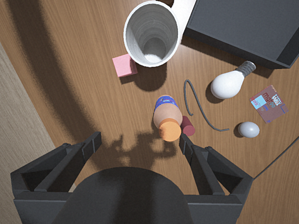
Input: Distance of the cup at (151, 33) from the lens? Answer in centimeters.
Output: 23.4 cm
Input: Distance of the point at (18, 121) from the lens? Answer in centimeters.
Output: 148.9 cm
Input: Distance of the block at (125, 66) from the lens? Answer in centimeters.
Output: 24.2 cm
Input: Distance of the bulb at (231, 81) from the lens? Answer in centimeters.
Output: 22.1 cm
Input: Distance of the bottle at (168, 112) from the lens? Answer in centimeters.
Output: 17.6 cm
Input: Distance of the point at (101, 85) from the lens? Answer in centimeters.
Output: 30.0 cm
